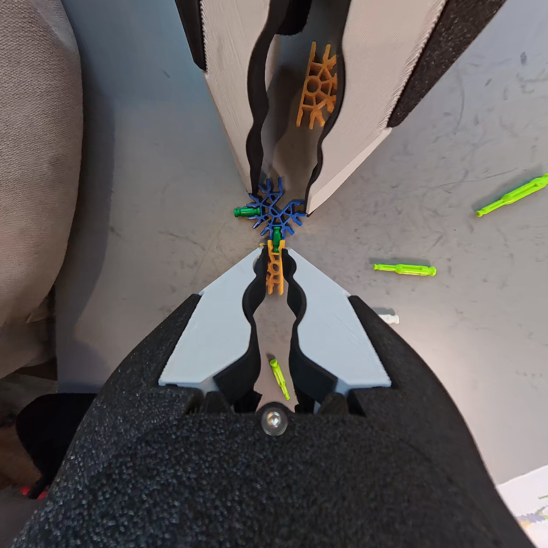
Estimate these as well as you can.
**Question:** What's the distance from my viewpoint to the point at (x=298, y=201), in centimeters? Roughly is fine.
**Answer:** Roughly 14 centimeters.

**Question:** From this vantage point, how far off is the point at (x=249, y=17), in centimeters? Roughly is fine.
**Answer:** It's about 7 centimeters away.

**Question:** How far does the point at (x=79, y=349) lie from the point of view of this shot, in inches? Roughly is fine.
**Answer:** It's roughly 8 inches from the lens.

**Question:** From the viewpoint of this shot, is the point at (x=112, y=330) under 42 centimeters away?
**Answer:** yes

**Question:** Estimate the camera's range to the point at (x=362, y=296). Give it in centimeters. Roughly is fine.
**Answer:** 16 centimeters, roughly.

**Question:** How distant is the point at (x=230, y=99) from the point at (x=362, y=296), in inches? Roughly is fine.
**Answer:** Best guess: 5 inches.

